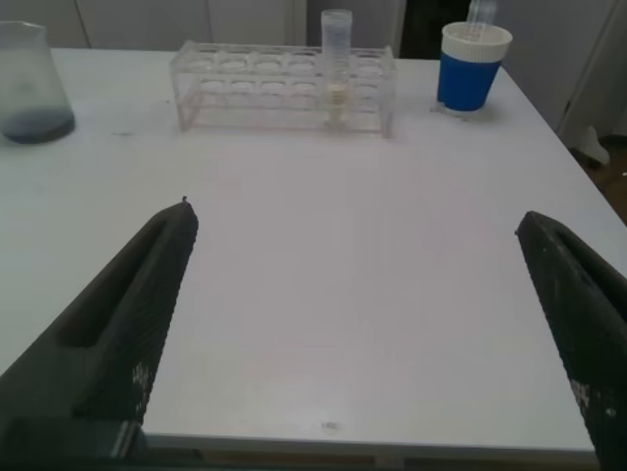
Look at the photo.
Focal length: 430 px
In this image, the depth of the point at (158, 275) is roughly 10 cm.
The point at (588, 258) appears at a camera distance of 10 cm.
Of the two, the point at (329, 346) and the point at (511, 156), the one nearest the camera is the point at (329, 346).
Straight-line distance, the point at (281, 147) to the point at (158, 275): 38 cm.
The depth at the point at (574, 364) is 9 cm.
